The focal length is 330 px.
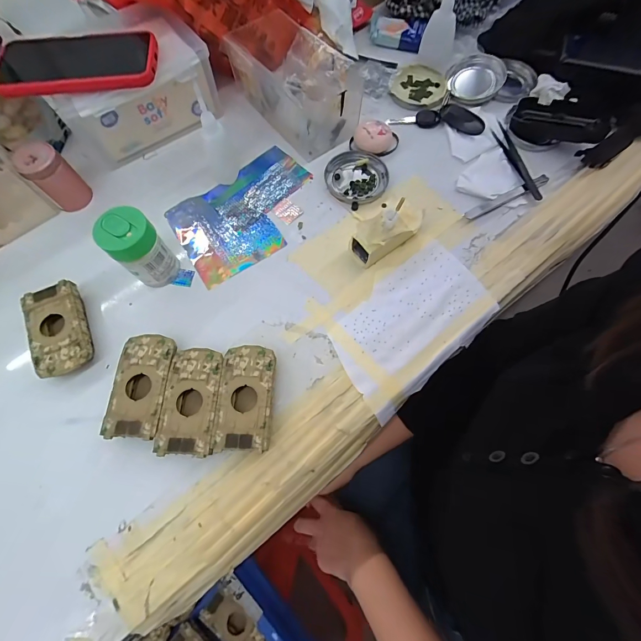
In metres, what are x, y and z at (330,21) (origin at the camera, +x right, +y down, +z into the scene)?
(0.013, -0.413, 0.451)

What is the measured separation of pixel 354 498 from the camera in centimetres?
45.7

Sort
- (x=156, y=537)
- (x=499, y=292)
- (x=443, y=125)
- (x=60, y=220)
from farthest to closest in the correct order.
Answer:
(x=443, y=125) → (x=60, y=220) → (x=499, y=292) → (x=156, y=537)

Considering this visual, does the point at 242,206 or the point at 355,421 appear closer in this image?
the point at 355,421

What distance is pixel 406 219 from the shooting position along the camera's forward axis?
1.172 ft

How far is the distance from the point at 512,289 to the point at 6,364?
554mm

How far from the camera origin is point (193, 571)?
27.7 cm

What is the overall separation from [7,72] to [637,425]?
2.243ft

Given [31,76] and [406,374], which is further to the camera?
[31,76]

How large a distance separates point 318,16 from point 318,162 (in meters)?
0.236

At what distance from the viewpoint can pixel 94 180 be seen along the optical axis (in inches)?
17.28

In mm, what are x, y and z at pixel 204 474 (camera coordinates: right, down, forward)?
(-107, 143, 303)

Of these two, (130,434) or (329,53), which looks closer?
(130,434)

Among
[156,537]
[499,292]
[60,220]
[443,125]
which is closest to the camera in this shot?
[156,537]

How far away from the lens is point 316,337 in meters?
0.349

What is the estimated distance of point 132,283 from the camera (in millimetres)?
375

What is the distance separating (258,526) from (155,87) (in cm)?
48.8

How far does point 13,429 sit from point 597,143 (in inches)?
29.11

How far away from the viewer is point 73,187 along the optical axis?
39.5cm

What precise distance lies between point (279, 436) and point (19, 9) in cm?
86.3

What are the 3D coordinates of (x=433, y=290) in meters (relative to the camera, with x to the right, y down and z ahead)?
(0.127, -0.034, 0.366)

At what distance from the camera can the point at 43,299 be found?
339 millimetres

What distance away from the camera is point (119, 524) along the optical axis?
0.956 feet
